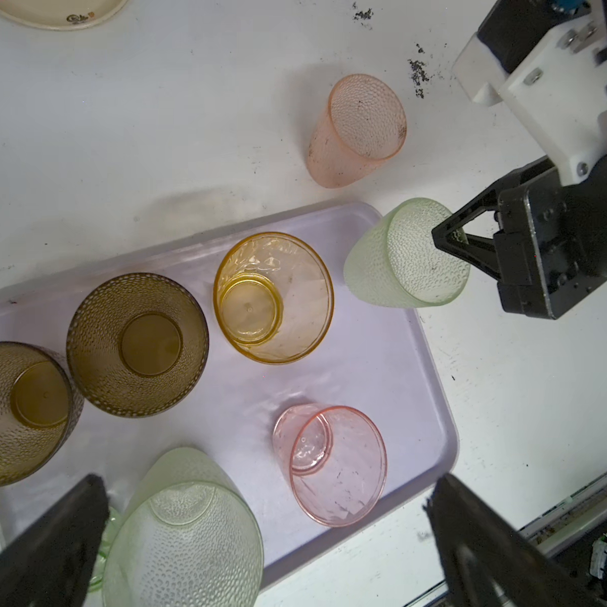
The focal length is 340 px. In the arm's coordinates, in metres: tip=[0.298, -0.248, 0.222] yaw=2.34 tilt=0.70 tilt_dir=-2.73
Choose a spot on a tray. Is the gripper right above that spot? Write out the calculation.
Tray: pixel (368, 370)
Where the gripper would land: (199, 404)
Error right in the picture ≈ 0.164 m
Error up in the picture ≈ 0.025 m
Picture right, in the arm's axes = (cos(yaw), sin(yaw)) = (cos(2.34), sin(2.34)) = (-0.696, 0.718)
Picture up, in the arm's axes = (-sin(yaw), cos(yaw)) = (-0.718, -0.696)
Move = error right × picture right + error up × picture up = 0.164 × (-0.696, 0.718) + 0.025 × (-0.718, -0.696) = (-0.132, 0.100) m
New position = tip + move = (0.298, -0.248) + (-0.132, 0.100) = (0.166, -0.148) m
Length of the move = √((-0.132)² + 0.100²) = 0.166 m
Lined up (within 0.02 m)? 0.166 ≥ 0.02, so no
